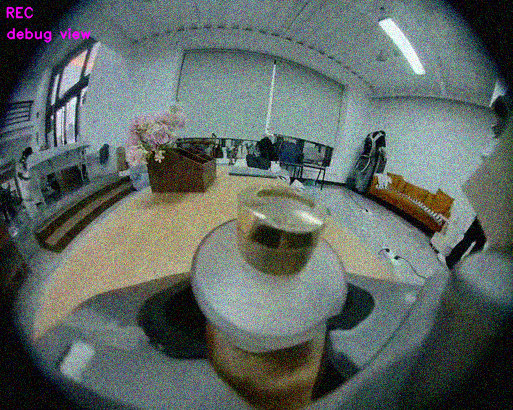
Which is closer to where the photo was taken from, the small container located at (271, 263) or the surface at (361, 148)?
the small container located at (271, 263)
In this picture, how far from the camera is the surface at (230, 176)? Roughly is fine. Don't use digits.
four hundred sixty-eight millimetres
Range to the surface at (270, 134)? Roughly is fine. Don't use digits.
two thousand twenty-six millimetres
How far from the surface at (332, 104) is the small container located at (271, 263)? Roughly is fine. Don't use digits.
three thousand two hundred thirty-eight millimetres
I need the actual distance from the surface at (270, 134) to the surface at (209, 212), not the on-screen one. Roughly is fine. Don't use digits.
two thousand two hundred eighty-nine millimetres
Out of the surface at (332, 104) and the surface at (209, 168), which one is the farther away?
the surface at (332, 104)
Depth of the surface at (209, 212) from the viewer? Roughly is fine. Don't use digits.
two hundred eleven millimetres
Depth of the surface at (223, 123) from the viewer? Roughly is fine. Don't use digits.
one thousand seven hundred ninety-two millimetres
